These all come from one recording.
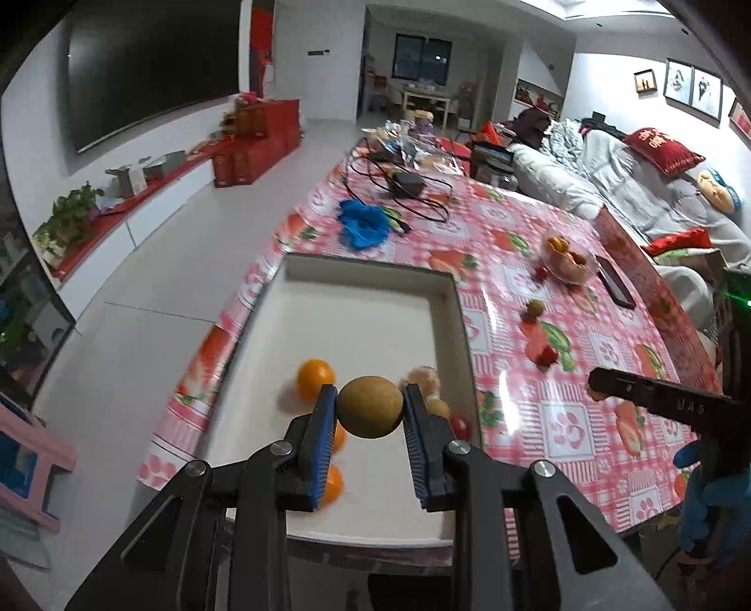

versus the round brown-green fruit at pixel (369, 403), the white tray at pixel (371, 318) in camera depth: farther
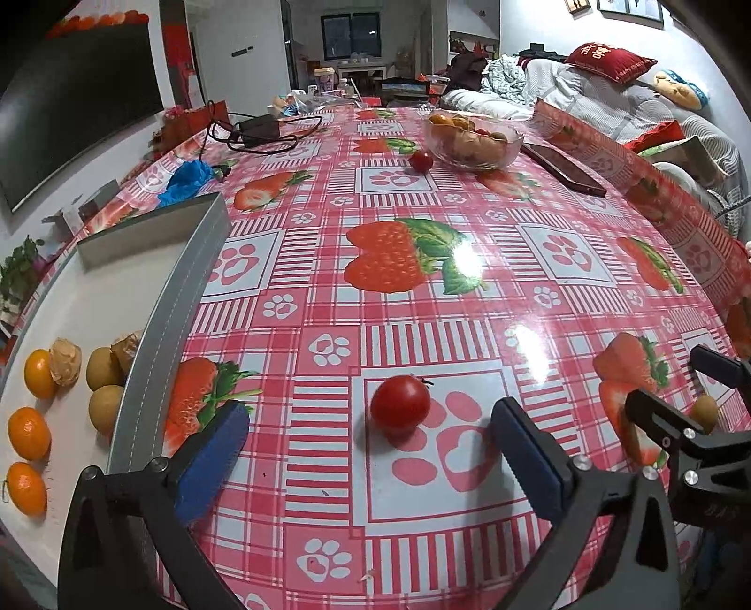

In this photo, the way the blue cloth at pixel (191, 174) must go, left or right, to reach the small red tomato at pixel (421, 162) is right.
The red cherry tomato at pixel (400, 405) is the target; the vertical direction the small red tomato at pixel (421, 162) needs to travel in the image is down.
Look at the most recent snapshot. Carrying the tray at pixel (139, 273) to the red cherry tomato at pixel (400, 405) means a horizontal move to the right in the frame.
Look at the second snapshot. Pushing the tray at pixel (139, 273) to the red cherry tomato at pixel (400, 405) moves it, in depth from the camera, closer
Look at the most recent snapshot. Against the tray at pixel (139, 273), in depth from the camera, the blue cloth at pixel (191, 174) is farther.
